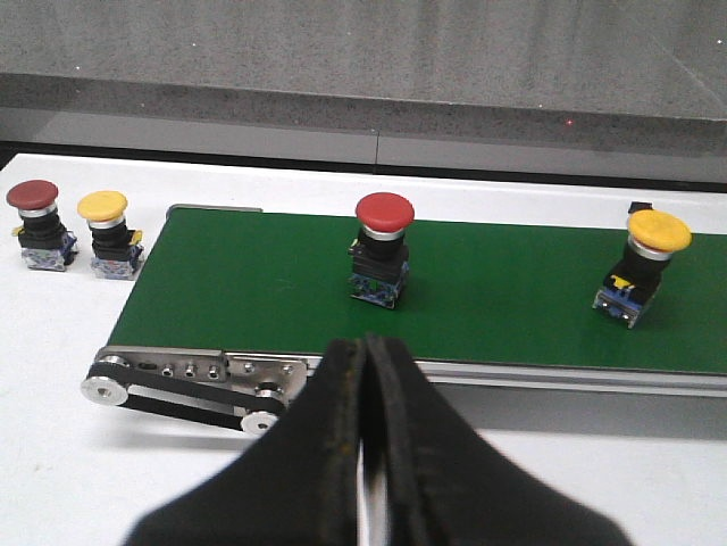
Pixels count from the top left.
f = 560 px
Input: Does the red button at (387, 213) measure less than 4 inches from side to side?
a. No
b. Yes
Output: b.
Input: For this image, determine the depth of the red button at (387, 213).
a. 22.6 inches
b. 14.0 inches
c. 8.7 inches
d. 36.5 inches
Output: b.
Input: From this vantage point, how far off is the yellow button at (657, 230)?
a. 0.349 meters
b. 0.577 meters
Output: a.
